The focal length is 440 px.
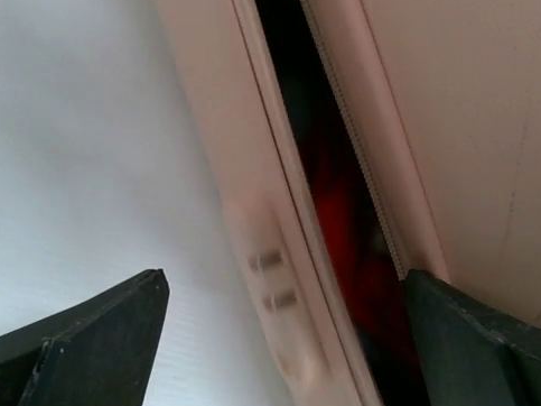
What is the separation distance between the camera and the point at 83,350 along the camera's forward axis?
9.6cm

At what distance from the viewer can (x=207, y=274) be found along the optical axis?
0.761 ft

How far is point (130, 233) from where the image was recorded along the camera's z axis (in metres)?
0.213

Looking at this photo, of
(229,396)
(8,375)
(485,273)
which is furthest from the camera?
(229,396)

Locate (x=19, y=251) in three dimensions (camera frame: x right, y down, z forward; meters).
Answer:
(-0.104, 0.020, 0.188)

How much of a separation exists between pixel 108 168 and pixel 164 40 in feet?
0.239

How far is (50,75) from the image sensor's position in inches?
7.94

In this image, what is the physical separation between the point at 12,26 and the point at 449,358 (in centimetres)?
21.0

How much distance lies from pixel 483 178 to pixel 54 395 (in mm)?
113

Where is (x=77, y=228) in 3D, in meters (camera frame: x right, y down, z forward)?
(-0.085, 0.011, 0.201)

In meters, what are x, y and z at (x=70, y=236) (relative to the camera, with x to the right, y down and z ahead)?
(-0.088, 0.015, 0.199)

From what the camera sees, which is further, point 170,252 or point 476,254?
point 170,252

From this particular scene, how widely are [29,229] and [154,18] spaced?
0.119m

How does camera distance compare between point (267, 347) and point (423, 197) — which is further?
point (267, 347)

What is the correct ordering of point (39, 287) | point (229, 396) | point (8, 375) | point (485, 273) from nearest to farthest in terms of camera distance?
point (8, 375) < point (485, 273) < point (39, 287) < point (229, 396)

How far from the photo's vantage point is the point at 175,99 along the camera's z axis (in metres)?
0.232

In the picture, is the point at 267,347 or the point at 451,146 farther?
the point at 267,347

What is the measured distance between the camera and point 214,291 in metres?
0.233

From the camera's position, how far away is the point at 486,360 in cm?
8.3

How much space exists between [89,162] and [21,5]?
7.0 cm

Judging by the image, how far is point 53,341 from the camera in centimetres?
8.8

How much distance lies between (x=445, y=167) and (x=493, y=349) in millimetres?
58

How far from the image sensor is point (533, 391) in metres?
0.065
